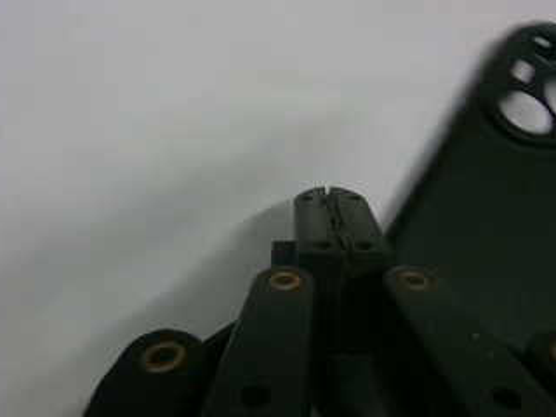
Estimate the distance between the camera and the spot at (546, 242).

Approximately 10.7 centimetres.

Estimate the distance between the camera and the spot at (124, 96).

Approximately 12.3 centimetres.

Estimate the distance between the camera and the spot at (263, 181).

Approximately 11.4 centimetres.

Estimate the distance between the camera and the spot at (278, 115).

Approximately 12.5 centimetres.

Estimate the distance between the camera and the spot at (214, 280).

Approximately 10.1 centimetres.

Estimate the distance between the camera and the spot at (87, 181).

Approximately 11.0 centimetres.

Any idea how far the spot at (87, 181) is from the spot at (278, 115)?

About 6.2 centimetres, straight-line.

